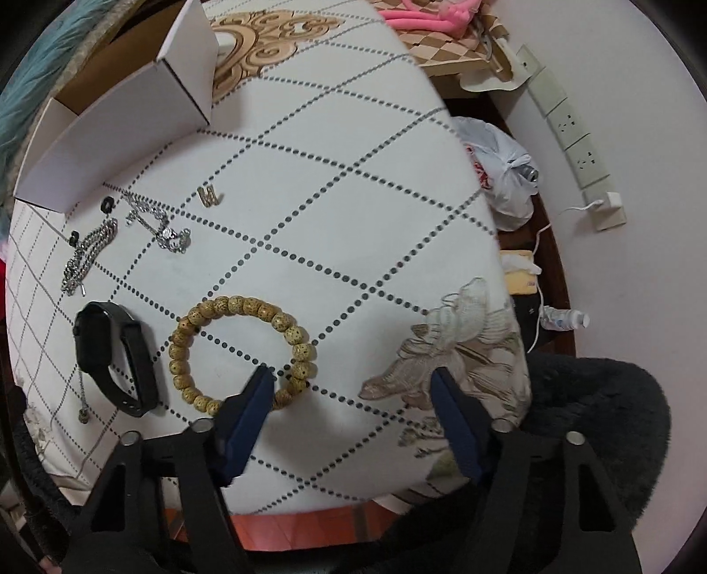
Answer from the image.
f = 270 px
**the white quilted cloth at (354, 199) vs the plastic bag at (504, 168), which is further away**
The plastic bag.

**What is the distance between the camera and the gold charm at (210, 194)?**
138 millimeters.

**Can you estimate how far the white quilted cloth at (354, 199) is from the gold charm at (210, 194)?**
85 millimeters.

